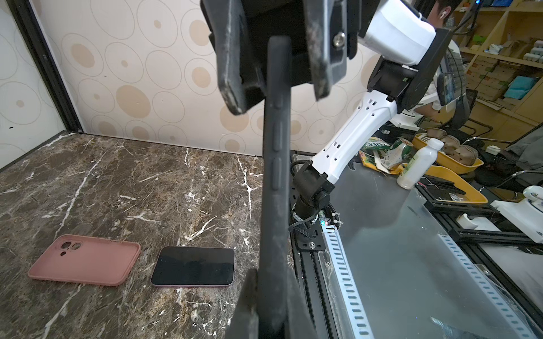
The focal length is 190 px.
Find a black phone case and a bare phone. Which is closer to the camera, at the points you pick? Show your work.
Black phone case: pixel (276, 176), depth ≈ 7.1 cm
Bare phone: pixel (194, 265), depth ≈ 37.2 cm
Comparison: 7.1 < 37.2
Answer: black phone case
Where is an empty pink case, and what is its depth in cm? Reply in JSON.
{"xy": [85, 260], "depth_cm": 35.0}
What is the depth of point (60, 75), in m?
0.58
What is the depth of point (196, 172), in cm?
57.4
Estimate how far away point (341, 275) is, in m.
0.42
